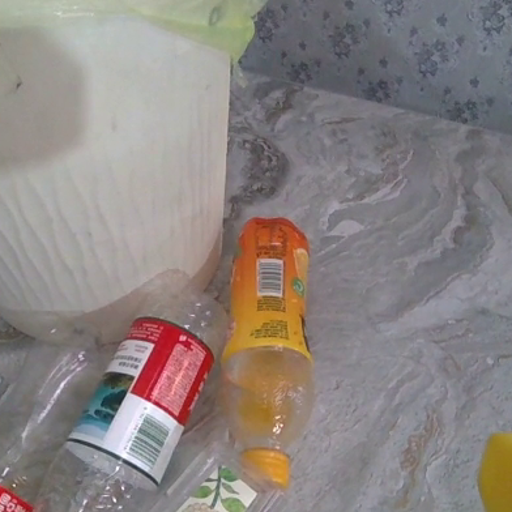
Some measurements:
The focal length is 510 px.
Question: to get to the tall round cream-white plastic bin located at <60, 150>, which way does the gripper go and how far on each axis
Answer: Shift 0.083 meters to the left, 0.014 meters up and 0.190 meters forward.

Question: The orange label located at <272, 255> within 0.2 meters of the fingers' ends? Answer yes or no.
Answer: no

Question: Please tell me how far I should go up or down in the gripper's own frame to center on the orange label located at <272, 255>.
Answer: In the gripper's frame, the vertical correction needed to align with the orange label located at <272, 255> is 0.084 meters down.

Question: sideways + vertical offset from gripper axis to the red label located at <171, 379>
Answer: The in-plane displacement from the gripper axis to the red label located at <171, 379> amounts to 0.031 meters to the left and 0.124 meters down.

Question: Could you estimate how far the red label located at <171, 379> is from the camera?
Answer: Roughly 0.314 meters from the viewpoint.

